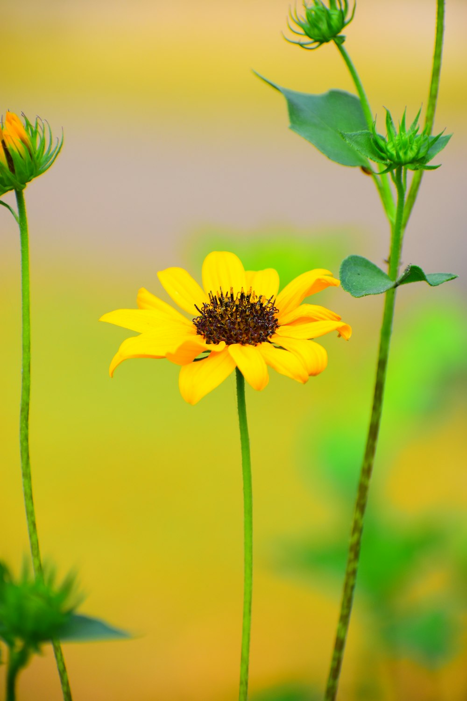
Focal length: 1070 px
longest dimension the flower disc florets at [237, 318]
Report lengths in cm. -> 2.2 centimeters.
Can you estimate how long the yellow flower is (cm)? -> 6.4 centimeters.
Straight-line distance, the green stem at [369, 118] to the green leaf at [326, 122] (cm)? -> 1.5 centimeters.
